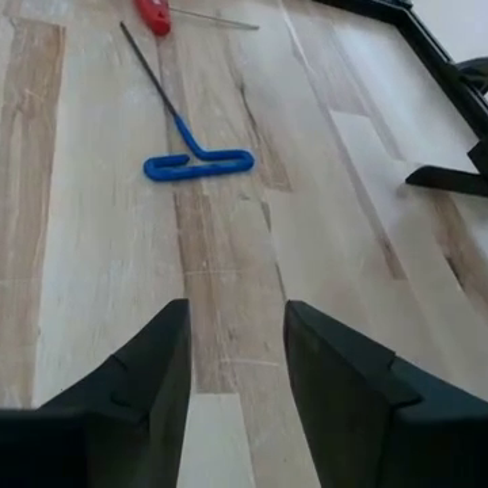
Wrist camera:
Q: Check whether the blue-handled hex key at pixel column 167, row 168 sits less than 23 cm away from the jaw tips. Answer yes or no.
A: yes
